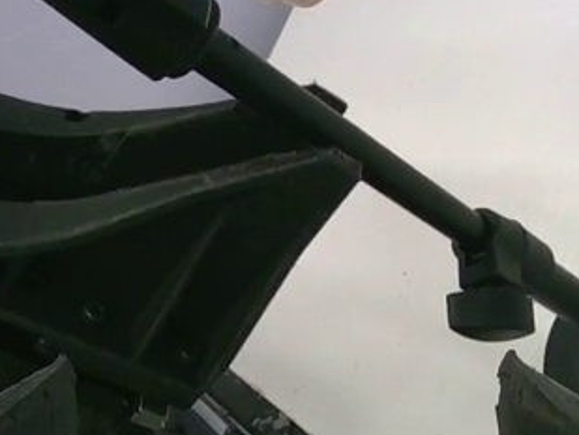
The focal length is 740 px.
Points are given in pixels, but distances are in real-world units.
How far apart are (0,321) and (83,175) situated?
0.170 feet

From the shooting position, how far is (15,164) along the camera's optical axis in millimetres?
223

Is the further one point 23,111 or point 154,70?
point 23,111

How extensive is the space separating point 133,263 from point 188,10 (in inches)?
2.56

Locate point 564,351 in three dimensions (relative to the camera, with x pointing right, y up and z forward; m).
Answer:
(0.134, -0.065, 0.347)

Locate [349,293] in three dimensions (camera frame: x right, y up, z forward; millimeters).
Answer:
(42, -53, 507)

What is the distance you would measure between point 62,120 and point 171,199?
65 millimetres

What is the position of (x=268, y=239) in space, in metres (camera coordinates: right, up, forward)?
(-0.005, -0.006, 0.197)

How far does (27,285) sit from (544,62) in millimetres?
365

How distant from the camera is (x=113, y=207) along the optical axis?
0.599 feet

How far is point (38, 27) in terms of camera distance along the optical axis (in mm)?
706

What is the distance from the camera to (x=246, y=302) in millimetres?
203

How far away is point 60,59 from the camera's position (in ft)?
2.365

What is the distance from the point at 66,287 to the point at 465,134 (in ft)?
1.134

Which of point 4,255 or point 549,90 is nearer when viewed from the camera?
point 4,255

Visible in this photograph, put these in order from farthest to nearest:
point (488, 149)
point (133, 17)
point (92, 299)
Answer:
point (488, 149) > point (92, 299) > point (133, 17)

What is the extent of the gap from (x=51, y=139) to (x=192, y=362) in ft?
0.254

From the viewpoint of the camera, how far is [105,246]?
0.623ft

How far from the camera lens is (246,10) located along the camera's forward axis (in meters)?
0.801

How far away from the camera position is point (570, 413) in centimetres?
10.9

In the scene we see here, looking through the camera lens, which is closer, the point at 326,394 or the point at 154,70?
the point at 154,70

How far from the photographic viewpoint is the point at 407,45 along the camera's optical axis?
22.71 inches

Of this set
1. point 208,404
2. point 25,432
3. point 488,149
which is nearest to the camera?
point 25,432
